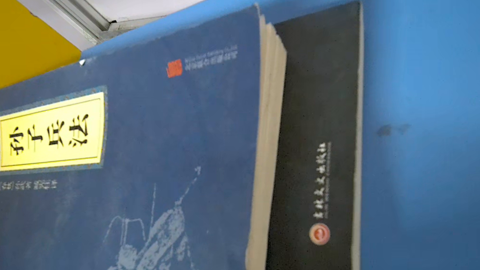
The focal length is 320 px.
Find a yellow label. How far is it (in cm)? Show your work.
Position in the image: (54, 134)
Edge pixels: (49, 104), (54, 167)
Span in pixels = sqrt((54 - 49)**2 + (167 - 104)**2) = 63 px
Real span ~ 3.1 cm
Depth = focal length * real span / span in pixels = 320 * 3.1 / 63 = 15.7 cm
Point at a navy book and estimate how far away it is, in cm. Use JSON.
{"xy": [118, 259], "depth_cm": 12.5}
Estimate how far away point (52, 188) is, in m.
0.16
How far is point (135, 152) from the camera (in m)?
0.13
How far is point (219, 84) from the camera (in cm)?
11.2
